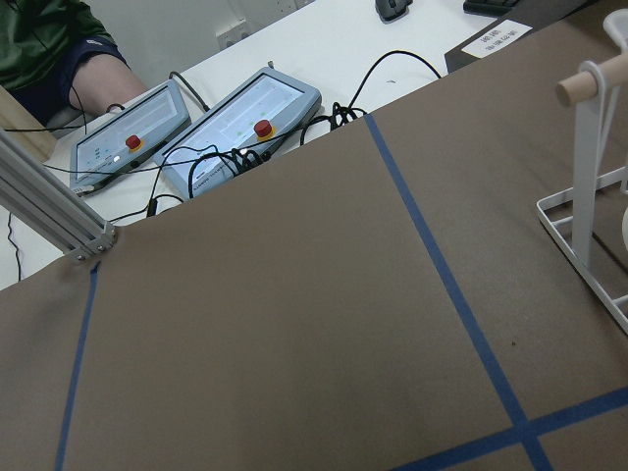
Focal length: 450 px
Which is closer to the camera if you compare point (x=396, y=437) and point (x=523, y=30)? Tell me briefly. The closer one is point (x=396, y=437).
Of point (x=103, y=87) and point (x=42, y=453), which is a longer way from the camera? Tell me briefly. Point (x=103, y=87), it's more distant.
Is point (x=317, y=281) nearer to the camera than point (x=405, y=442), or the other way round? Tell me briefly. Point (x=405, y=442) is closest.
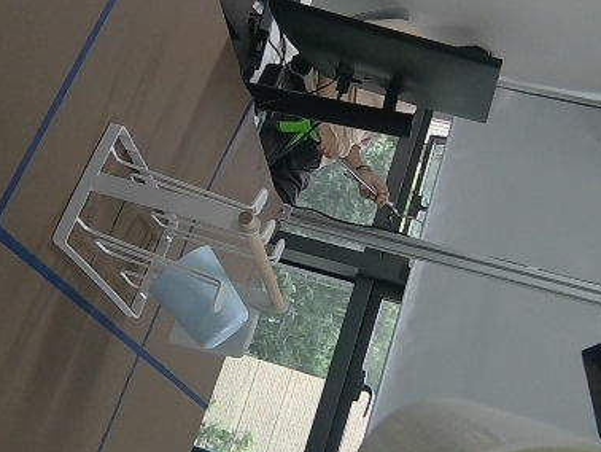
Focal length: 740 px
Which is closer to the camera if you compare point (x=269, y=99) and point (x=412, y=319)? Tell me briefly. The closer one is point (x=269, y=99).
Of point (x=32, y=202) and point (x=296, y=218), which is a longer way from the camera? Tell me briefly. Point (x=296, y=218), it's more distant.
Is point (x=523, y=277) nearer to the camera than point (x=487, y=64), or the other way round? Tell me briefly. Point (x=487, y=64) is closest.
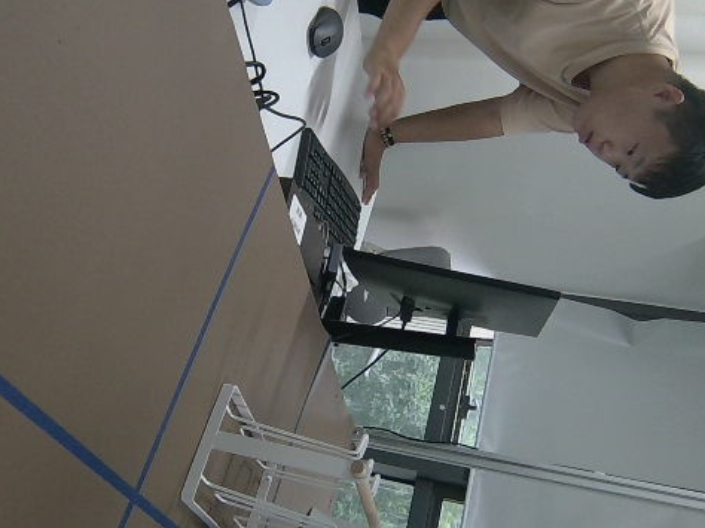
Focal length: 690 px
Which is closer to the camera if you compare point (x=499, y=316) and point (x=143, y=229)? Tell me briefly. The closer one is point (x=143, y=229).
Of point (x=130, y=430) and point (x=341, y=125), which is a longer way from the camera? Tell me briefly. Point (x=341, y=125), it's more distant.
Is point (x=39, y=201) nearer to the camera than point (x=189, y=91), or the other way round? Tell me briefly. Point (x=39, y=201) is closest.
